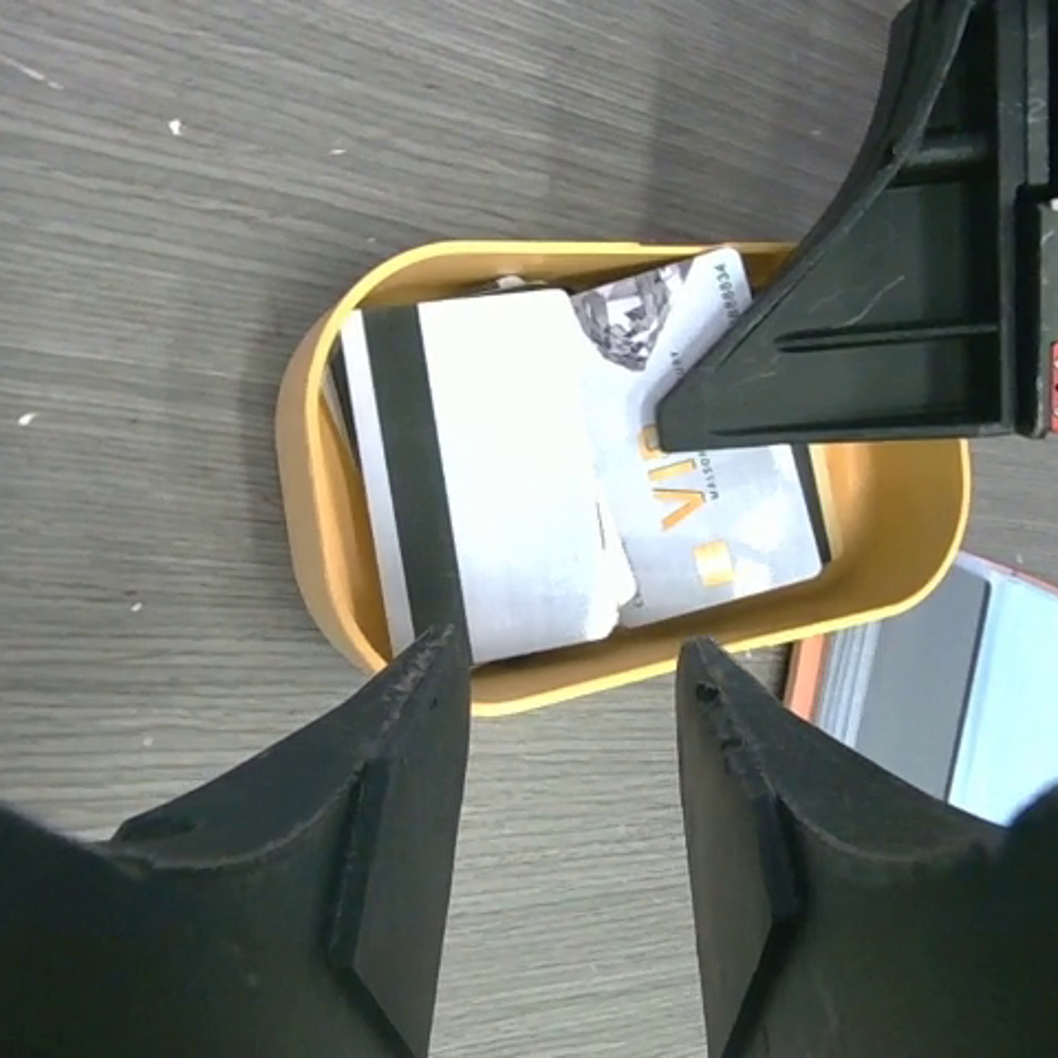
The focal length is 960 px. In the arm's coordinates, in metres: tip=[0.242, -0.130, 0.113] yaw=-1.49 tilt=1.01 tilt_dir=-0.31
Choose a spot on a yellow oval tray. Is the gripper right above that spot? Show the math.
Yellow oval tray: at (311, 397)
Where the gripper would land: (383, 621)
Gap right in the image ≈ -0.022 m
Gap up in the image ≈ 0.048 m
Image right, in the arm's axes = (cos(yaw), sin(yaw)) = (cos(-1.49), sin(-1.49)) = (0.081, -0.997)
Image up, in the arm's axes = (-sin(yaw), cos(yaw)) = (0.997, 0.081)
Move = gap right · image right + gap up · image up = -0.022 · (0.081, -0.997) + 0.048 · (0.997, 0.081) = (0.046, 0.026) m
Goal = tip + move = (0.242, -0.130) + (0.046, 0.026) = (0.288, -0.104) m
Distance to move = √(0.046² + 0.026²) = 0.053 m
Lined up (within 0.02 m)? 0.053 ≥ 0.02, so no
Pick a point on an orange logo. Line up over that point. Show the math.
Orange logo: at (679, 514)
Where the gripper would land: (383, 621)
Gap right in the image ≈ 0.069 m
Gap up in the image ≈ 0.025 m
Image right, in the arm's axes = (cos(yaw), sin(yaw)) = (cos(-1.49), sin(-1.49)) = (0.081, -0.997)
Image up, in the arm's axes = (-sin(yaw), cos(yaw)) = (0.997, 0.081)
Move = gap right · image right + gap up · image up = 0.069 · (0.081, -0.997) + 0.025 · (0.997, 0.081) = (0.031, -0.067) m
Goal = tip + move = (0.242, -0.130) + (0.031, -0.067) = (0.273, -0.197) m
Distance to move = √(0.031² + (-0.067)²) = 0.074 m
Lined up before the move (within 0.02 m)? 0.074 ≥ 0.02, so no
